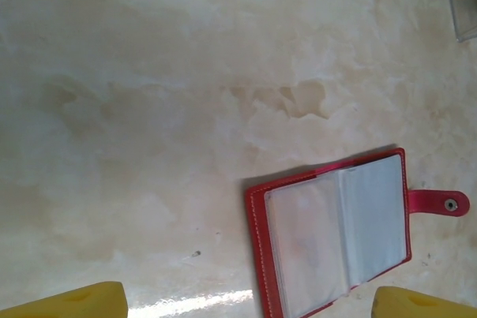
Which way should the end effector shift to line up with the card holder at <328, 226>, left or right?
[A] left
[B] right
=> B
Project the fingertip-to-card holder at <328, 226> vector onto the approach axis: how long is it?
[A] 4.7 in
[B] 0.4 in
[C] 1.0 in
[D] 2.1 in
=> A
